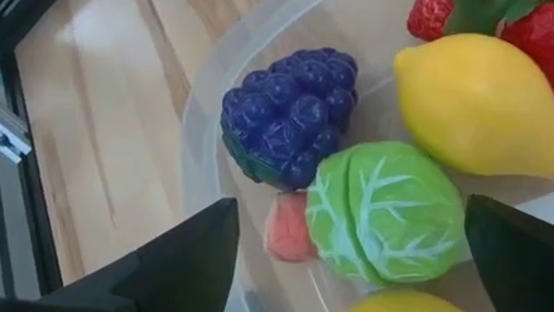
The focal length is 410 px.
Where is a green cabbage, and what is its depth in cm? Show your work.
Pixel: (386, 212)
Opposite edges: (377, 142), (393, 283)
Size in the image = sqrt((393 - 377)^2 + (283 - 142)^2) = 142 px
True size ≈ 4.3 cm
Distance from the camera = focal length * true size / size in the image = 410 * 4.3 / 142 = 12.4 cm
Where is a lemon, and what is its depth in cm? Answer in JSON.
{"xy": [483, 102], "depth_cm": 11.8}
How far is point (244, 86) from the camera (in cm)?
15.6
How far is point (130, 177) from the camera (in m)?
0.246
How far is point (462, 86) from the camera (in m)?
0.121
